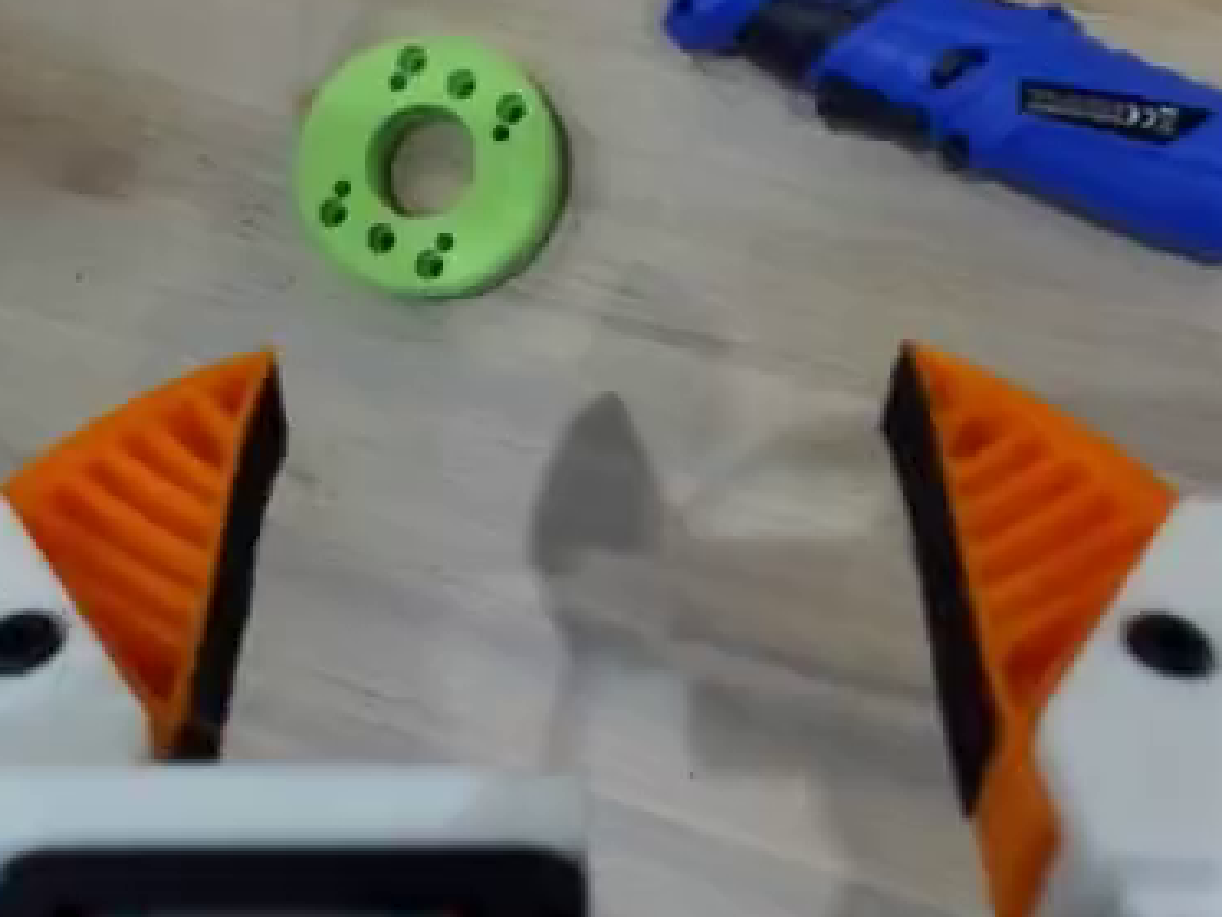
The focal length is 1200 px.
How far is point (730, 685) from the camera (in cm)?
38.3
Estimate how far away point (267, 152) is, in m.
0.43
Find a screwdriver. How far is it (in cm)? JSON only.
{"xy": [960, 73], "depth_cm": 35.2}
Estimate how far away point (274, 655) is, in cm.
41.0
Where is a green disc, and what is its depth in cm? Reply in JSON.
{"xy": [412, 80], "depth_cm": 40.0}
